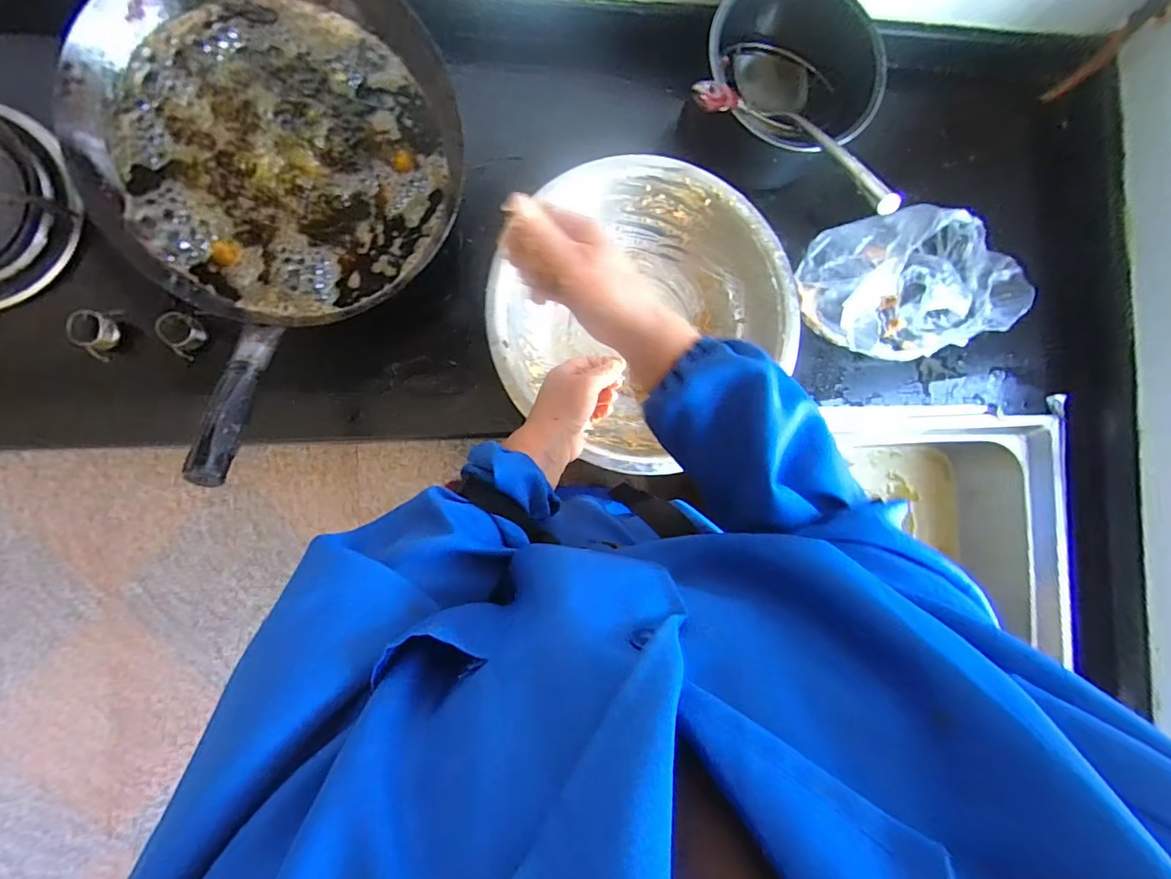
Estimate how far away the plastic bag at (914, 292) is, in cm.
67.8
